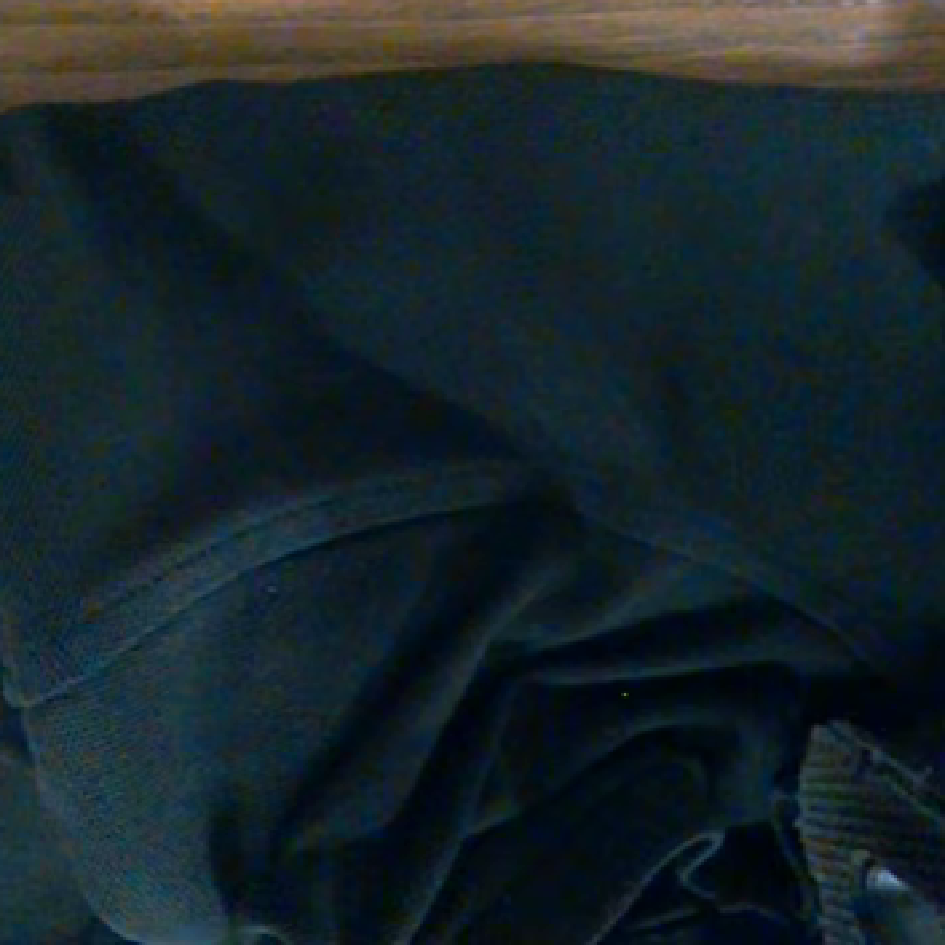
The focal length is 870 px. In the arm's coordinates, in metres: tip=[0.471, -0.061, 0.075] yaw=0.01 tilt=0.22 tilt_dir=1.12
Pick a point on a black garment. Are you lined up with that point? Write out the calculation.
Black garment: pixel (451, 445)
Going straight down, the gripper lands at: (357, 615)
Error right in the image ≈ 0.016 m
Error up in the image ≈ 0.024 m
Image right, in the arm's axes = (cos(yaw), sin(yaw)) = (cos(0.01), sin(0.01)) = (1.000, 0.010)
Image up, in the arm's axes = (-sin(yaw), cos(yaw)) = (-0.010, 1.000)
Move = error right × image right + error up × image up = 0.016 × (1.000, 0.010) + 0.024 × (-0.010, 1.000) = (0.016, 0.024) m
Goal = tip + move = (0.471, -0.061) + (0.016, 0.024) = (0.487, -0.037) m
Distance to move = √(0.016² + 0.024²) = 0.029 m
Lined up (within 0.02 m)? 0.029 ≥ 0.02, so no
